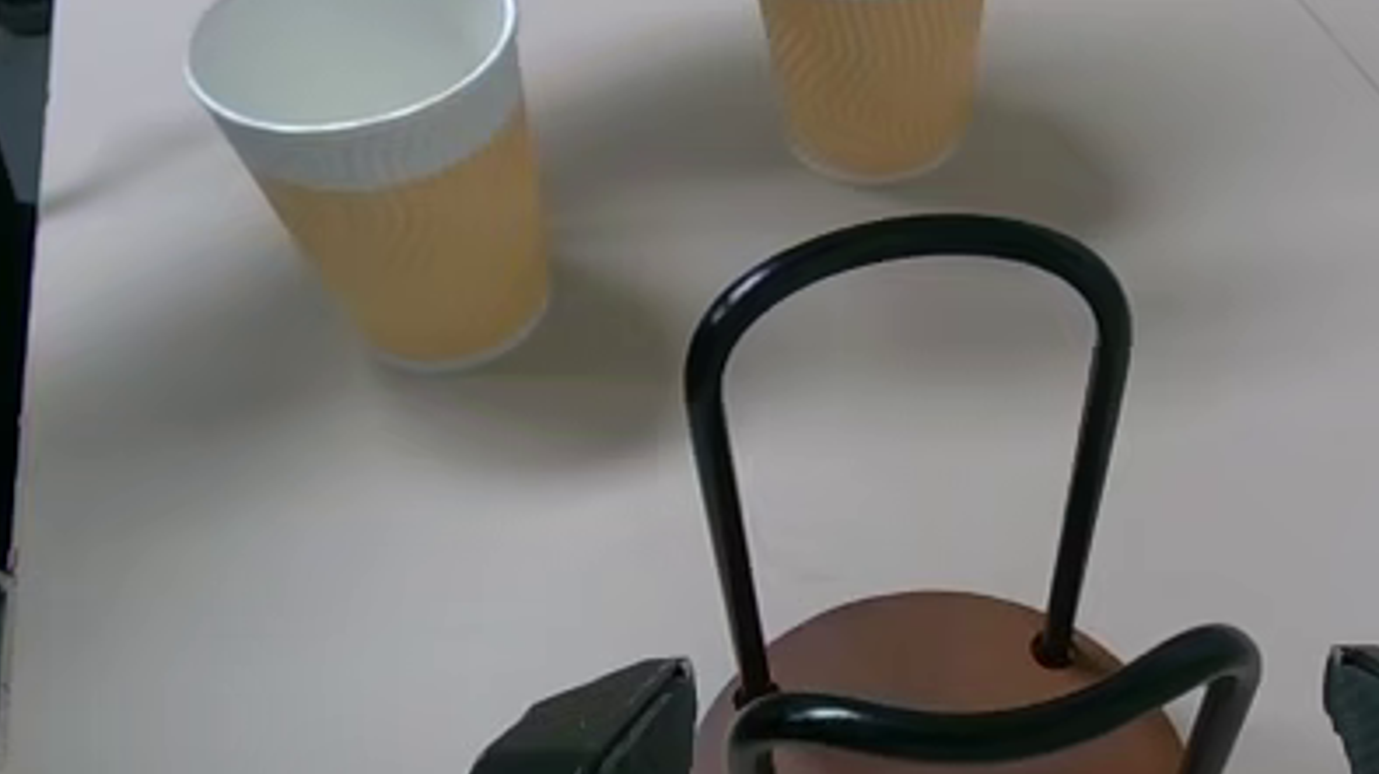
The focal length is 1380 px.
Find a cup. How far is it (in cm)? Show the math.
Position in the image: (358, 78)
Opposite edges: (285, 226), (517, 69)
Size in the image = sqrt((517 - 285)^2 + (226 - 69)^2) = 280 px
True size ≈ 6.6 cm
Distance = focal length * true size / size in the image = 1380 * 6.6 / 280 = 32.5 cm
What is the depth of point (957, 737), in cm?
15.4
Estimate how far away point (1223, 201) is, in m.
0.392
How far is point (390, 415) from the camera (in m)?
0.351
